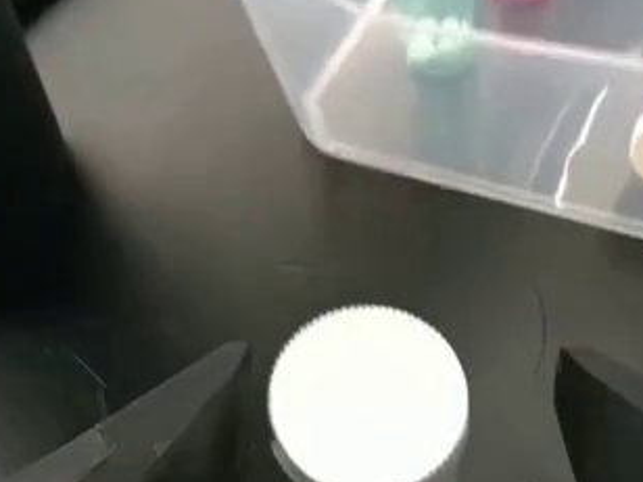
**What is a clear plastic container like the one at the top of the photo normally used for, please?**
Storing or holding small items.

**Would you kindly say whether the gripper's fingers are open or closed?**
They are open.

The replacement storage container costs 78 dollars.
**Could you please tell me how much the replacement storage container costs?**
78 dollars.

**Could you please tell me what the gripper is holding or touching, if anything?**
The gripper doesn't appear to be holding anything, though a round white-topped object sits between its fingers.

**Who's closer to the camera, the spot at pixel column 368, row 410 or point column 406, row 107?**
The spot at pixel column 368, row 410.

